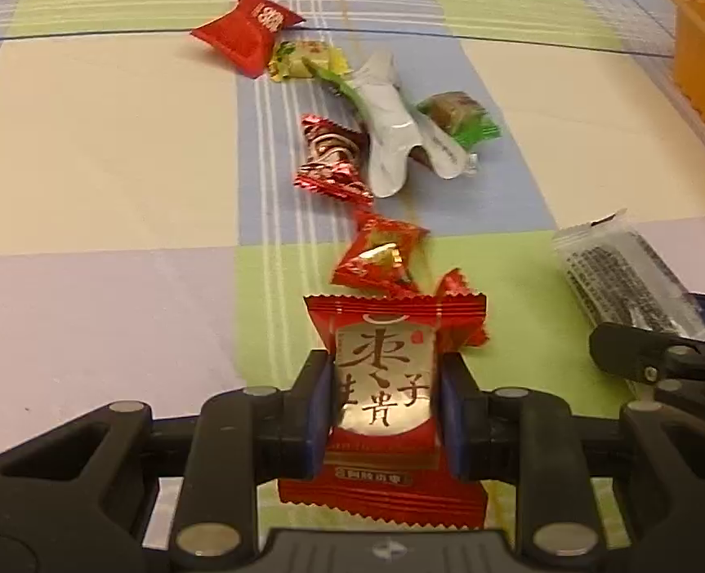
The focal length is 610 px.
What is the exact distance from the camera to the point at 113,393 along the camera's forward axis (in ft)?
0.646

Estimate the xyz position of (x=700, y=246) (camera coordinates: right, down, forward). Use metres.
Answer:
(0.182, -0.017, 0.285)

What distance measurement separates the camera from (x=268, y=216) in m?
0.256

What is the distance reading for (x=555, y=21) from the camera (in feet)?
1.370

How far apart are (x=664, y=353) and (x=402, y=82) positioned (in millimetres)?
221

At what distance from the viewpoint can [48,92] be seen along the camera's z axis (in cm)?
28.7

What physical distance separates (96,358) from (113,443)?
131 millimetres

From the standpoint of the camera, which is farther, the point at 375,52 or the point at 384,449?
the point at 375,52

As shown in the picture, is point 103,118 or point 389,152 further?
point 103,118

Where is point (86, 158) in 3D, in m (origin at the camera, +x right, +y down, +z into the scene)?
(-0.125, -0.057, 0.262)

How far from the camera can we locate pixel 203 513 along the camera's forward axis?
69mm

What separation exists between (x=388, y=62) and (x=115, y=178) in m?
0.154

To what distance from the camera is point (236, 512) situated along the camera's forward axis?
0.070m

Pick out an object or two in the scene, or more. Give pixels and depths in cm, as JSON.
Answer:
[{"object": "checked tabletop", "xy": [76, 157], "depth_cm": 26.1}, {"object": "red candy packet", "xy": [383, 395], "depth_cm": 14.0}]

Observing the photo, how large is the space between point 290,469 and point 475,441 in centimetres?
3.1

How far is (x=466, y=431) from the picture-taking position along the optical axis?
0.340 ft

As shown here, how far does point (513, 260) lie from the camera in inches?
10.25

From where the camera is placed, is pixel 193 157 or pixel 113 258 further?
pixel 193 157
